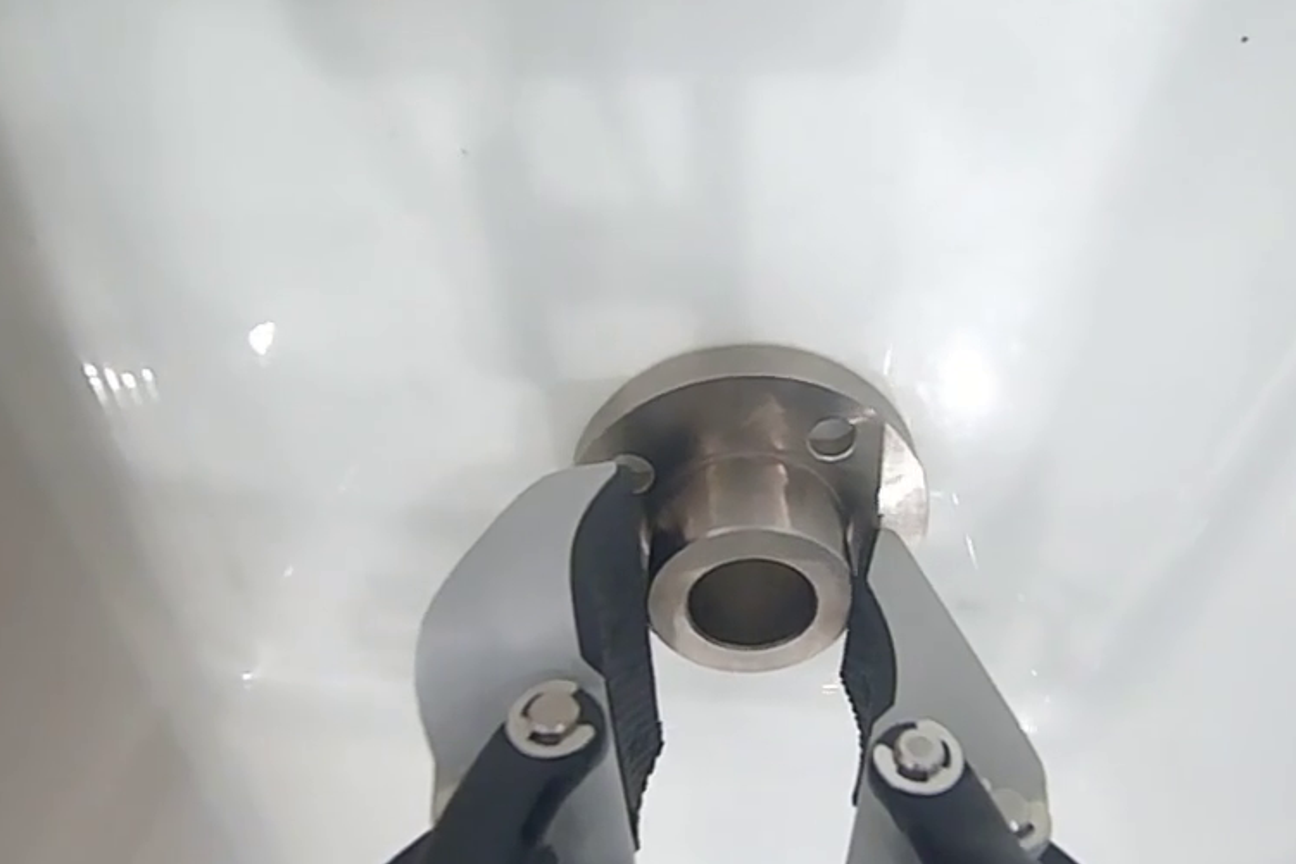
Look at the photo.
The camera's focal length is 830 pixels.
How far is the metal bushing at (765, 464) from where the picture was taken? Roughly 121mm
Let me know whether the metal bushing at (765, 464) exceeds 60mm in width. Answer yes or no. No
